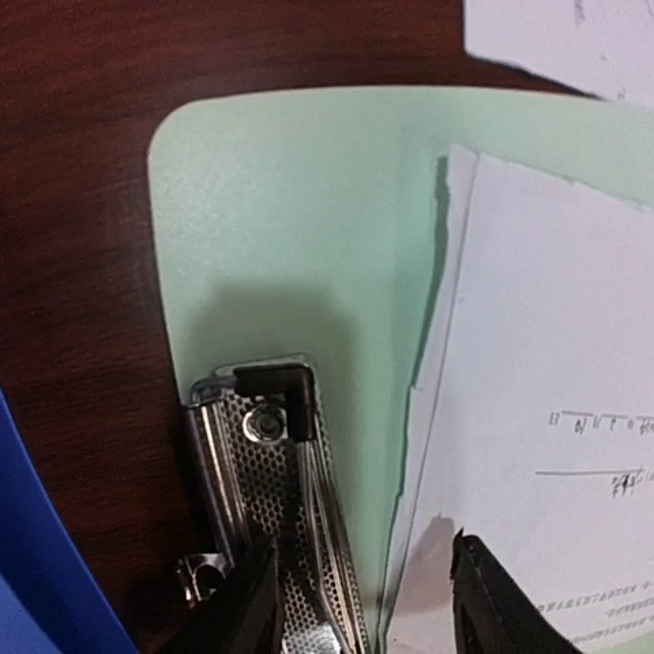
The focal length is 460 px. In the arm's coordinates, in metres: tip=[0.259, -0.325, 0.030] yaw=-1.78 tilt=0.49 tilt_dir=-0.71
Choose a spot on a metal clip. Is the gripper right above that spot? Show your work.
Metal clip: at (275, 497)
Spot straight below the gripper: (356, 536)
Error right in the image: about -0.018 m
Error up in the image: about 0.014 m
Image right, in the arm's axes = (cos(yaw), sin(yaw)) = (cos(-1.78), sin(-1.78)) = (-0.208, -0.978)
Image up, in the arm's axes = (-sin(yaw), cos(yaw)) = (0.978, -0.208)
Move = error right * image right + error up * image up = -0.018 * (-0.208, -0.978) + 0.014 * (0.978, -0.208) = (0.017, 0.015) m
Goal = tip + move = (0.259, -0.325) + (0.017, 0.015) = (0.276, -0.310) m
Length of the move = sqrt(0.017^2 + 0.015^2) = 0.023 m
Lined up (within 0.02 m)? 0.023 >= 0.02, so no
